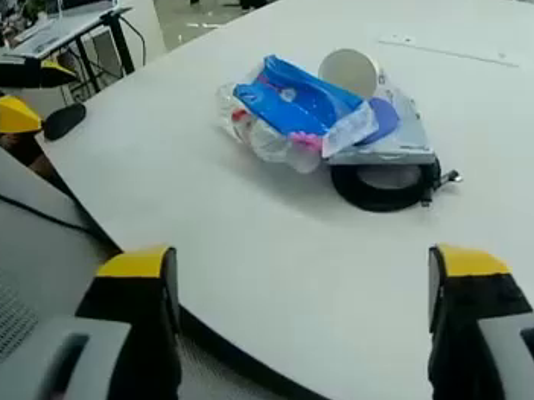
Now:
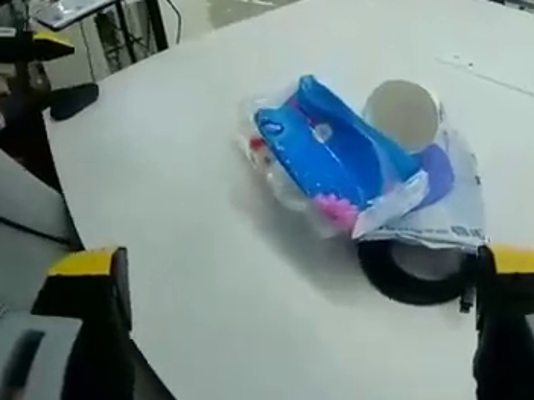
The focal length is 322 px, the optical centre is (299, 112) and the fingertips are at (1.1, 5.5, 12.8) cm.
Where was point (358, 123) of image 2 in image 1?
[314, 82]
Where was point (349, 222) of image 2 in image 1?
[317, 145]
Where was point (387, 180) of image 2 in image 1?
[341, 114]
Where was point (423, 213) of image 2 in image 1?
[378, 143]
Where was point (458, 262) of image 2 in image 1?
[414, 175]
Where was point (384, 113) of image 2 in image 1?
[334, 77]
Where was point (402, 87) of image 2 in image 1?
[347, 55]
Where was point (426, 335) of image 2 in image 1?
[399, 232]
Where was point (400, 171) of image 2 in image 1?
[350, 105]
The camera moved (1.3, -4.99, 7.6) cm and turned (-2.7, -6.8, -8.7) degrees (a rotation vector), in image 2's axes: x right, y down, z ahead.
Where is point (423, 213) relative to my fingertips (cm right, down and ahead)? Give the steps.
Match in image 1: (378, 143)
Lens distortion: too large to triangulate
Depth by eye ≈ 23.6 cm
Right of the camera ≈ 9.9 cm
Down from the camera ≈ 8.1 cm
Offset = (right, down, depth) − fingertips = (9.9, 8.1, 23.6) − (1.1, 5.5, 12.8) = (8.8, 2.6, 10.8) cm
Between the fingers? no
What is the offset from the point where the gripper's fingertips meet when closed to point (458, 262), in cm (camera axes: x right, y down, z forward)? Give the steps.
Match in image 1: (414, 175)
Lens distortion: too large to triangulate
Depth by eye ≈ 20.6 cm
Right of the camera ≈ 12.2 cm
Down from the camera ≈ 11.5 cm
Offset = (right, down, depth) − fingertips = (12.2, 11.5, 20.6) − (1.1, 5.5, 12.8) = (11.1, 6.0, 7.8) cm
Between the fingers? no
